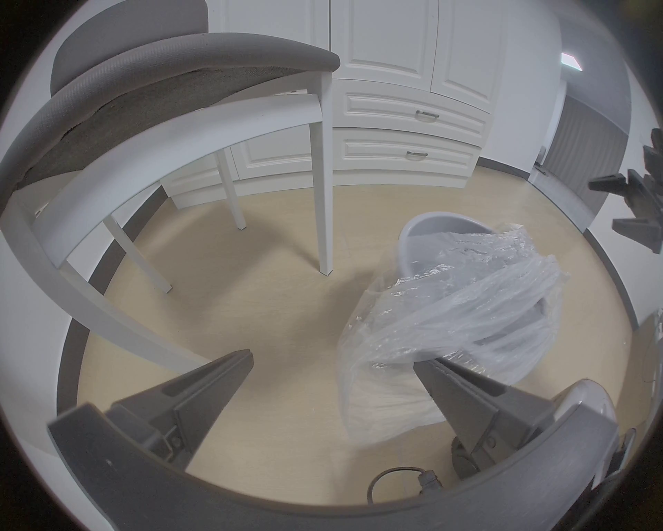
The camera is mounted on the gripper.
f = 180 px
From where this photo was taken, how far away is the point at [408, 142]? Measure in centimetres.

64.4 centimetres

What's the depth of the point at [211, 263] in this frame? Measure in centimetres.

49.5 centimetres

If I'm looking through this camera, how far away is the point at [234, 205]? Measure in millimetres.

525 millimetres

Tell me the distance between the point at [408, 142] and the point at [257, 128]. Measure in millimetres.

764 millimetres

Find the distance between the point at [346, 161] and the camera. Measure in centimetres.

70.1 centimetres

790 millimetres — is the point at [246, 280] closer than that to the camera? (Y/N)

Y

